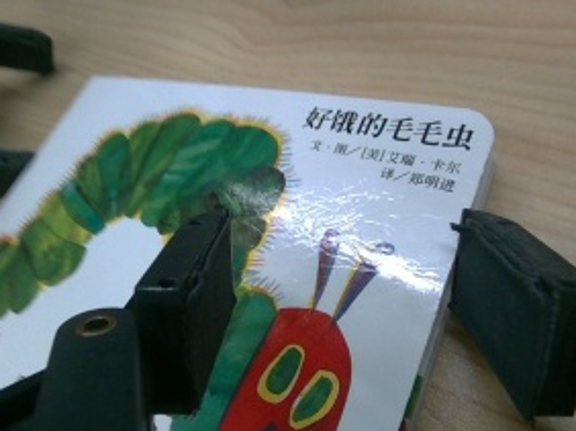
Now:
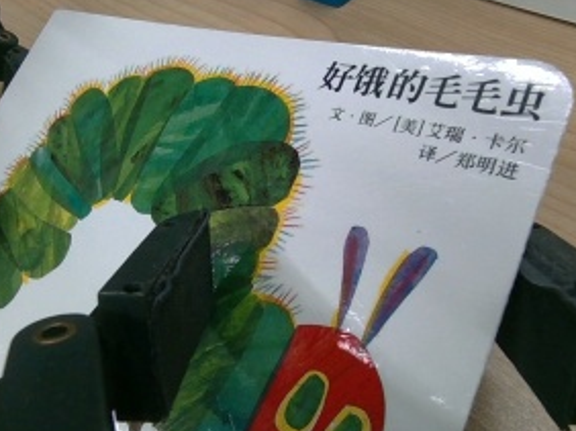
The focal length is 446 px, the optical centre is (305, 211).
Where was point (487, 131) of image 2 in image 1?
moved
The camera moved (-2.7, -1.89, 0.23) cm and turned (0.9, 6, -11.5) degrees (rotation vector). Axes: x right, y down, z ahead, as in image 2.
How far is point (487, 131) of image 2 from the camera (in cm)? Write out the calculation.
In image 1: it moved, so can't triangulate
Depth by eye: about 8.9 cm
